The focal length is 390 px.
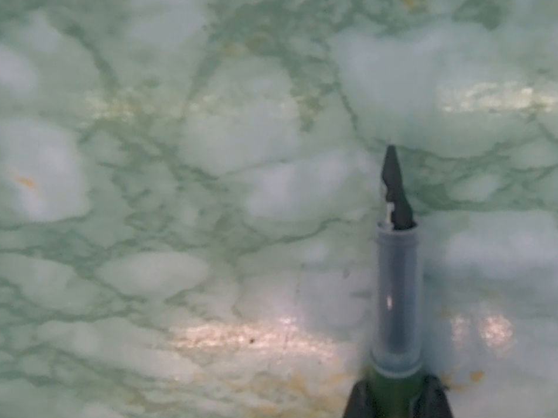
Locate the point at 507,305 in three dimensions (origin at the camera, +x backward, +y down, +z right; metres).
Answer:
(-0.080, 0.021, 0.051)

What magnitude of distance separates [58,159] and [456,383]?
99 mm

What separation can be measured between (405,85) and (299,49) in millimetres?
21

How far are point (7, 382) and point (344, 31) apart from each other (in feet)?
0.379

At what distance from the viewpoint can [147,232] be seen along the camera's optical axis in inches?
3.79

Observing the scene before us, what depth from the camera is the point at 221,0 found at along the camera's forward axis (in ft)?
0.243

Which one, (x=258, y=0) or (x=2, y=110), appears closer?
(x=258, y=0)

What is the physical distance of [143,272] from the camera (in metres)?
0.100

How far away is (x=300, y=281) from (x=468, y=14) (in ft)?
0.204

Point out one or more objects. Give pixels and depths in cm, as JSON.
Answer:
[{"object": "dark green pen", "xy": [397, 285], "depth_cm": 8.2}]

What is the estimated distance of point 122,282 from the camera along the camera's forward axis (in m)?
0.103

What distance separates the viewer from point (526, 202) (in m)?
0.071

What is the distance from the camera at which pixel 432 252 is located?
0.080 metres

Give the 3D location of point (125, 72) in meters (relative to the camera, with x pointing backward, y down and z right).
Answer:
(-0.084, -0.025, -0.028)

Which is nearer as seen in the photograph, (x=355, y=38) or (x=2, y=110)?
(x=355, y=38)

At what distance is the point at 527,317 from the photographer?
0.079 m

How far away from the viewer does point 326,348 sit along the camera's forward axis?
96 millimetres
